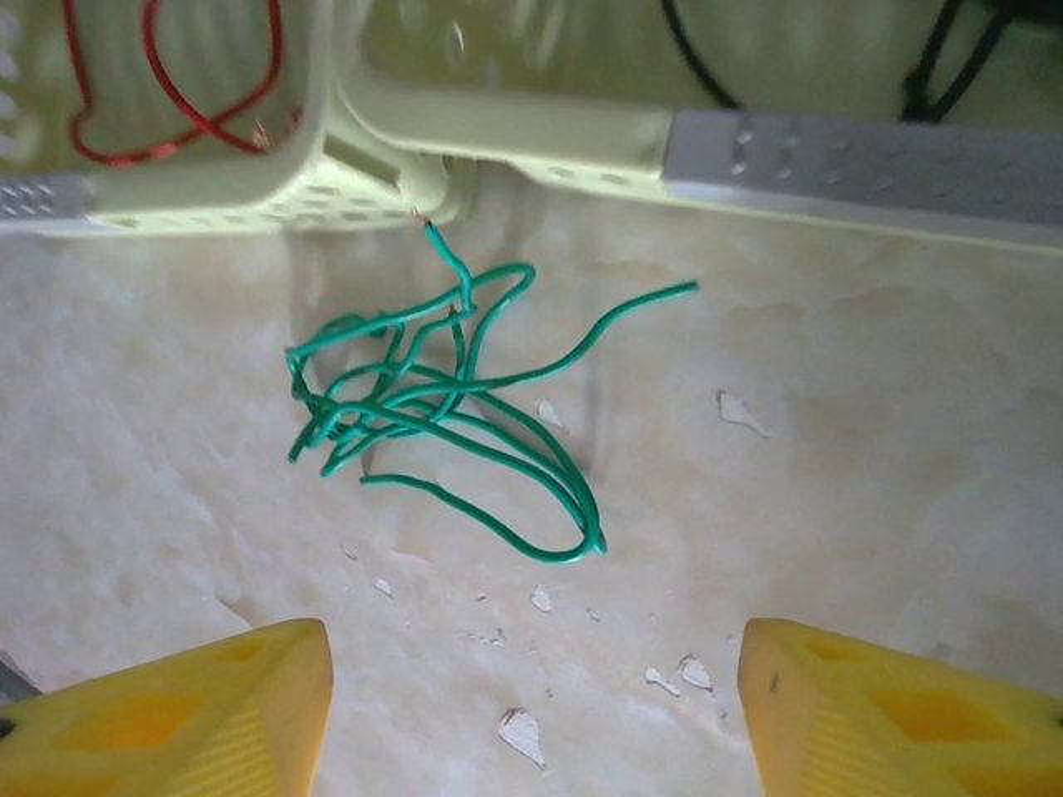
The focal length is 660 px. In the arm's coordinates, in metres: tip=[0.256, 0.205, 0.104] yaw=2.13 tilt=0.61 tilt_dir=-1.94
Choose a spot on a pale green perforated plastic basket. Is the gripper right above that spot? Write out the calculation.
Pale green perforated plastic basket: pixel (334, 178)
Spot straight below the gripper: (665, 540)
Offset right in the image ≈ -0.055 m
Offset up in the image ≈ 0.085 m
Image right, in the arm's axes = (cos(yaw), sin(yaw)) = (cos(2.13), sin(2.13)) = (-0.531, 0.848)
Image up, in the arm's axes = (-sin(yaw), cos(yaw)) = (-0.848, -0.531)
Move = offset right * image right + offset up * image up = -0.055 * (-0.531, 0.848) + 0.085 * (-0.848, -0.531) = (-0.043, -0.092) m
New position = tip + move = (0.256, 0.205) + (-0.043, -0.092) = (0.213, 0.113) m
Distance to move = sqrt((-0.043)^2 + (-0.092)^2) = 0.102 m
Lined up (within 0.02 m)? 0.102 >= 0.02, so no
